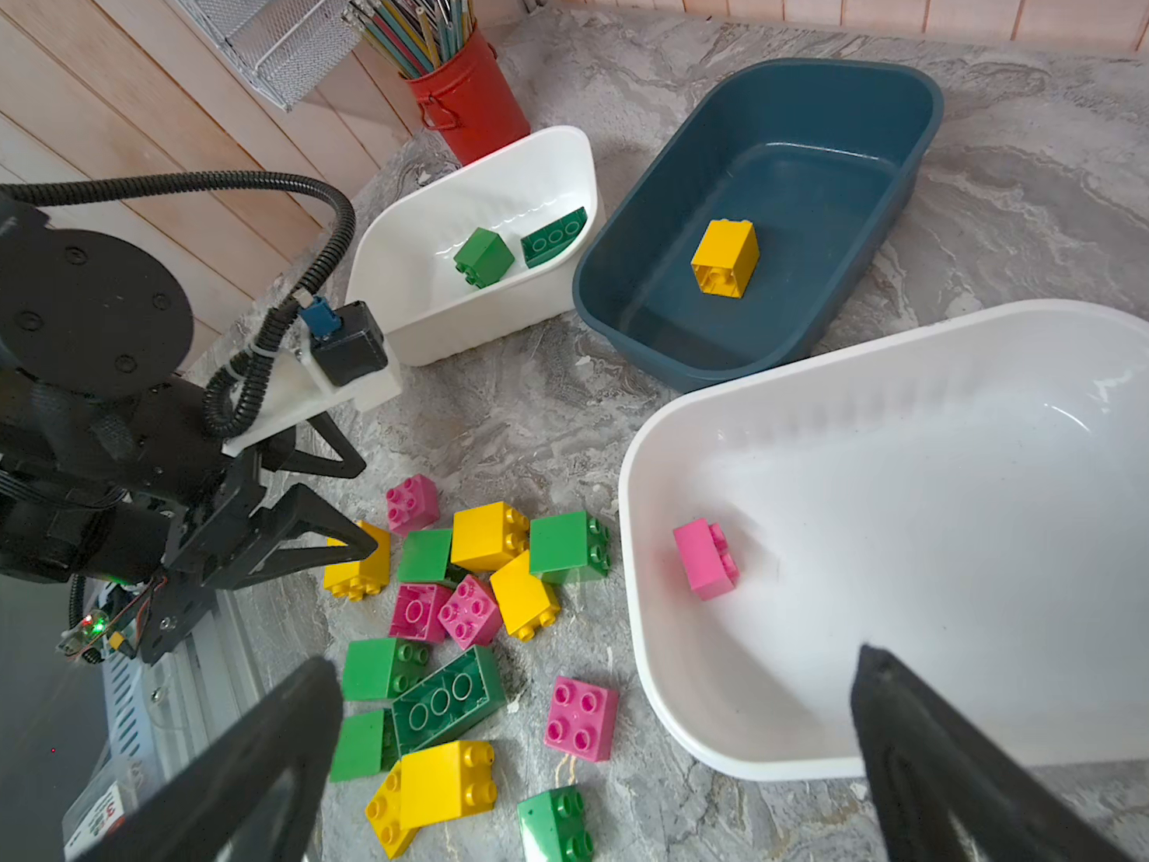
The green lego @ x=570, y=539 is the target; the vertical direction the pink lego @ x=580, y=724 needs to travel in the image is up.
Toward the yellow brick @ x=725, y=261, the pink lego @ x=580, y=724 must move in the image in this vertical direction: up.
